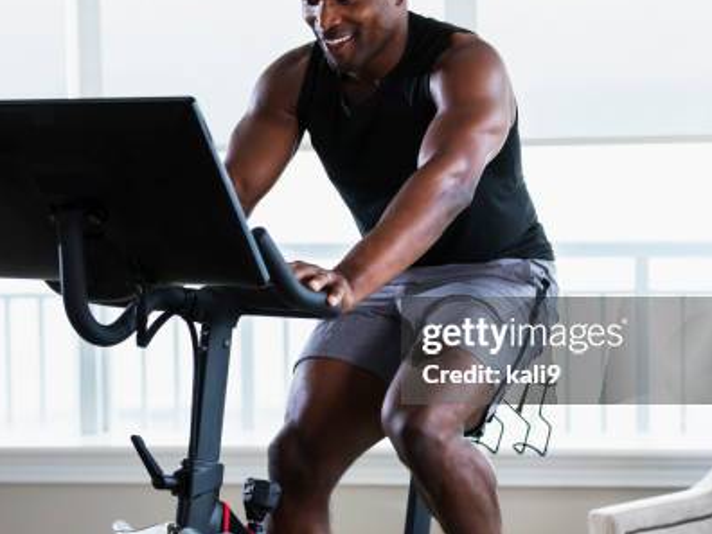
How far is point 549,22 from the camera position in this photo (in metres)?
3.76

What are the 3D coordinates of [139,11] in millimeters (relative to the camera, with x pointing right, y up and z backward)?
(-577, 681, -3897)

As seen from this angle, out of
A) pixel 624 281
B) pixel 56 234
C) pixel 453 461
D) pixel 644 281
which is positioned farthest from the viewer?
pixel 624 281

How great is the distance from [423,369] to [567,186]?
27.3 feet

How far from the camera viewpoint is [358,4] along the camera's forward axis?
2368 millimetres

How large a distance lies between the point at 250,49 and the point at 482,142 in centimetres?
172

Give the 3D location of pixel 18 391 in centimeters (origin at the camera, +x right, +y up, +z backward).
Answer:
(-215, -79, -936)

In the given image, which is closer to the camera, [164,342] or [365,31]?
[365,31]

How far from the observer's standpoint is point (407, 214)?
6.85ft

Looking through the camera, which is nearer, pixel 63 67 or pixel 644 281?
pixel 63 67

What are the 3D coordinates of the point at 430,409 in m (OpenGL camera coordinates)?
(0.12, -0.23, -2.41)

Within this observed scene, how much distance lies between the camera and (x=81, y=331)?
70.1 inches

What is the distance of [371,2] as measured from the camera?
2385 millimetres

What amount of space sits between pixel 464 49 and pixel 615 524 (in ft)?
3.40

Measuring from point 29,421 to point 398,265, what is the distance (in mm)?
5939

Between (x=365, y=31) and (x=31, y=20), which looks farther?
(x=31, y=20)

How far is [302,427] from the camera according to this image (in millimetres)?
2573

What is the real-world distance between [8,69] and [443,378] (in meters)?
1.88

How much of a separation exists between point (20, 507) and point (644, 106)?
1.92 metres

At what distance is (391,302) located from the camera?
2677 mm

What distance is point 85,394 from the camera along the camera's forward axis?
12.8 feet

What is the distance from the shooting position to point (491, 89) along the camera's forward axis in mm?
2390

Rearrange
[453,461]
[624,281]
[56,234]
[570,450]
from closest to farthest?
[56,234] → [453,461] → [570,450] → [624,281]
